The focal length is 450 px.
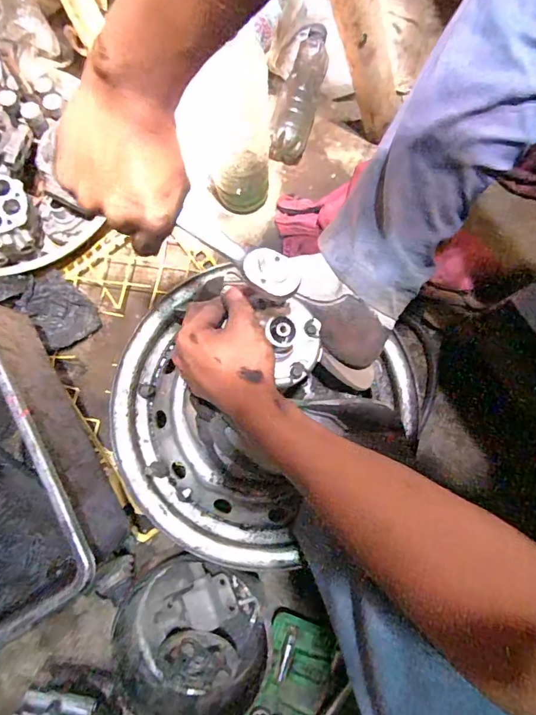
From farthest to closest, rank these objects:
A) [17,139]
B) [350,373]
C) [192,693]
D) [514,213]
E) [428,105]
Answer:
[514,213], [17,139], [192,693], [350,373], [428,105]

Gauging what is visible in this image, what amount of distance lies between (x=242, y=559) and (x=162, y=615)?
0.637ft

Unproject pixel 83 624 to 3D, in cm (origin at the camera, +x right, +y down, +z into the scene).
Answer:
(-25.1, 36.4, 61.1)

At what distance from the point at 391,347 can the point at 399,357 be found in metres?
0.016

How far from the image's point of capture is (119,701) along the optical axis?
53.5 centimetres

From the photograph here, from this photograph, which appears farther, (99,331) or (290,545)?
(99,331)

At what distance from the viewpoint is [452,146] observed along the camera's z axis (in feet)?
1.350

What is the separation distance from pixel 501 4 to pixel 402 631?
491 millimetres

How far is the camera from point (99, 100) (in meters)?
0.276

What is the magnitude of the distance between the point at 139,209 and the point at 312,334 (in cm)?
19.6

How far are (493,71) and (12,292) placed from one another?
2.146 ft

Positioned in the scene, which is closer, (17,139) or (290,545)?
(290,545)

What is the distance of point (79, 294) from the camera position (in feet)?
2.279

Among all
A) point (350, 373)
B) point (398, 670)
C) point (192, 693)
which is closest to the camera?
point (398, 670)

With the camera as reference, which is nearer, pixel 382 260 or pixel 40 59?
pixel 382 260

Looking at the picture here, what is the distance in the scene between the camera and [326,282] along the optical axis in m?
0.470

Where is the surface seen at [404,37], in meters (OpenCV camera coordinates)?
(0.247, -0.580, 0.801)

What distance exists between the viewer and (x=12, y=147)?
2.103 feet

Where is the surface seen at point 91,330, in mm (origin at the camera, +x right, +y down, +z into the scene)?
(-275, -43, 687)

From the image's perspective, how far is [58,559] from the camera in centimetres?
58.9

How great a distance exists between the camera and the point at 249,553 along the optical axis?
1.640 ft

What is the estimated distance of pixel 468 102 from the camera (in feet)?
1.282

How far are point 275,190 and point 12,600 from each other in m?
0.695
